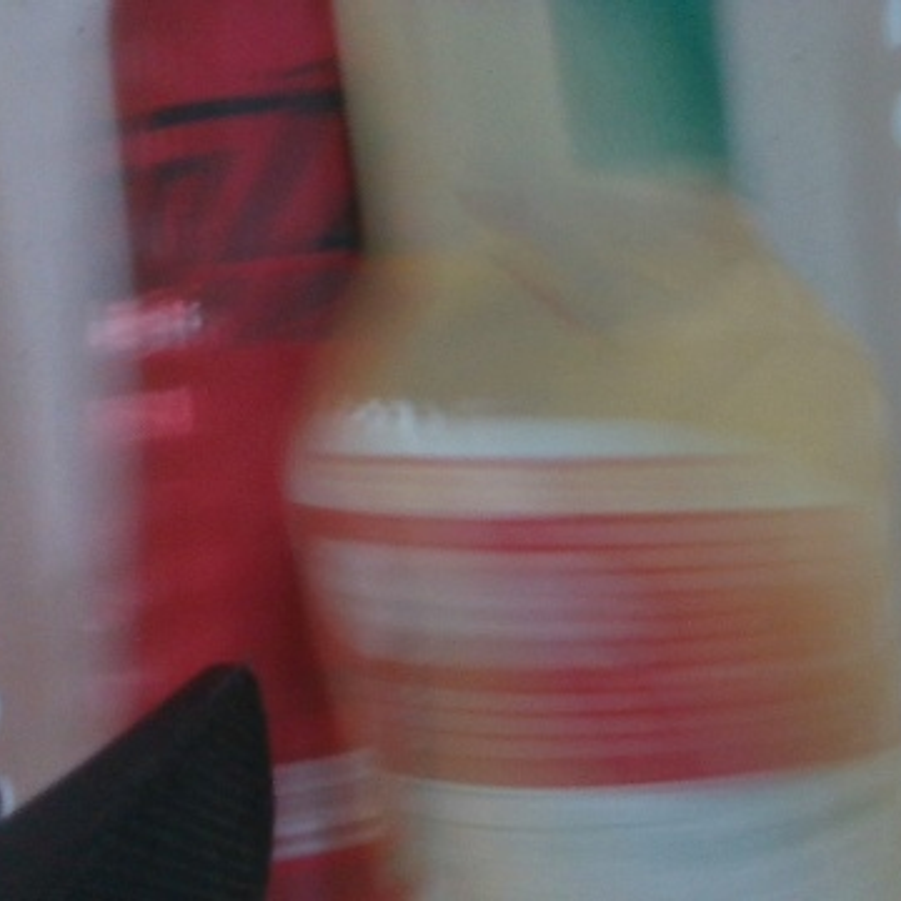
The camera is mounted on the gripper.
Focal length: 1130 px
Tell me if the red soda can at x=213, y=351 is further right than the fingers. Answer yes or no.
No

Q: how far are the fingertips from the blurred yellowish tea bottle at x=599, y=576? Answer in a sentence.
Measured from the fingertips, the blurred yellowish tea bottle at x=599, y=576 is 1.9 in away.

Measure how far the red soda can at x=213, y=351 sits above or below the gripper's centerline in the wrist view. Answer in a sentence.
In the tool frame, the up-or-down offset from the tool line to the red soda can at x=213, y=351 is 1.0 in up.

